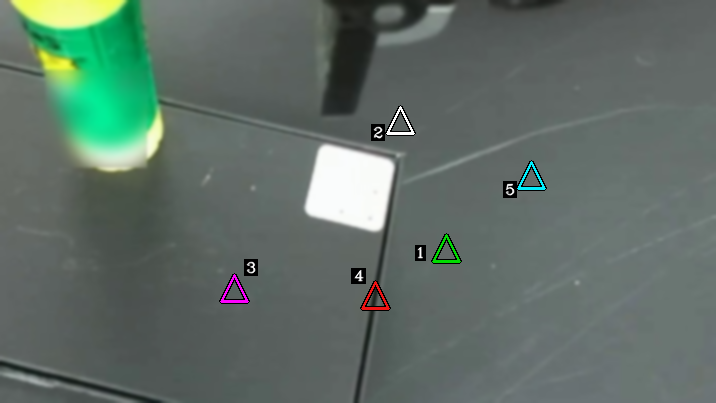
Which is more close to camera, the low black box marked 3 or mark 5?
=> The low black box marked 3.
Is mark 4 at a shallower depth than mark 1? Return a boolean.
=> True
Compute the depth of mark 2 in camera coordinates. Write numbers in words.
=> Thirty-five centimetres.
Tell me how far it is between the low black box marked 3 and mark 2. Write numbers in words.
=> Fifteen centimetres.
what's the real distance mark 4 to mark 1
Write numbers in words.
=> Ten centimetres.
